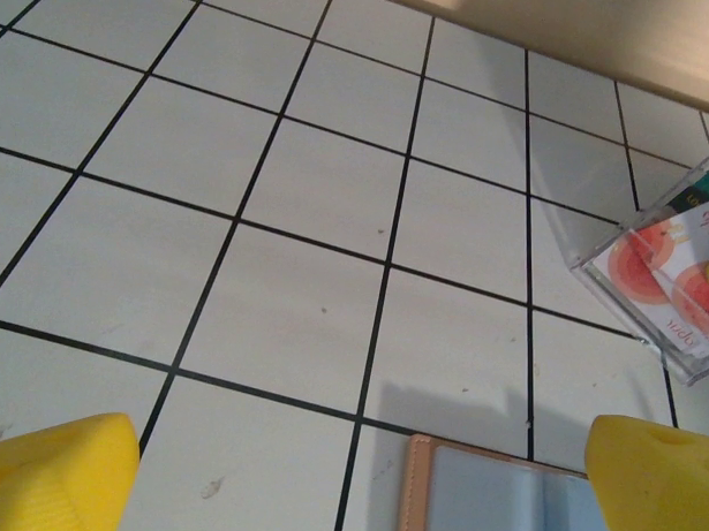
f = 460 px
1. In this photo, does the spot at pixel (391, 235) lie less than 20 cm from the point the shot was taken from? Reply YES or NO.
NO
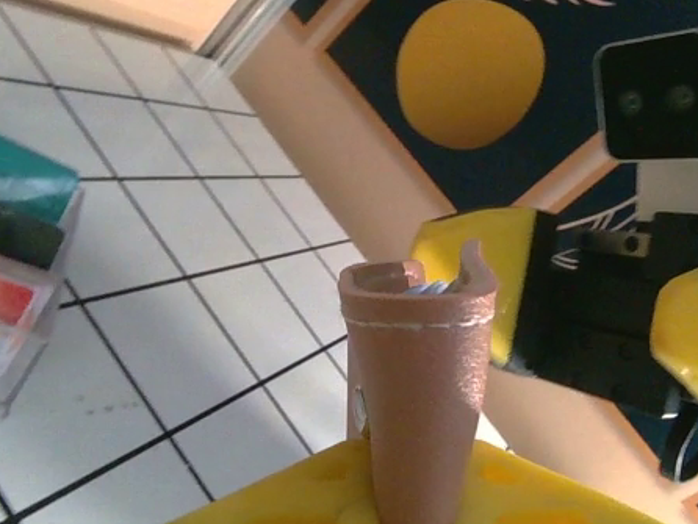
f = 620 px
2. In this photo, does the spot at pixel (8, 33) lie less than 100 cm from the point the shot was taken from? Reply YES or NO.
YES
